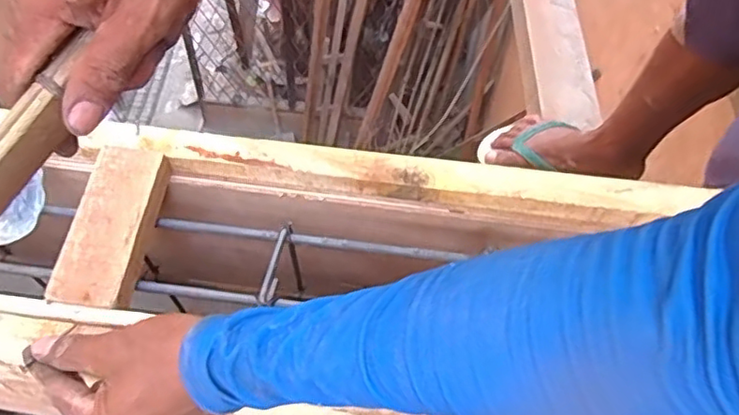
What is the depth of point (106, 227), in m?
0.46
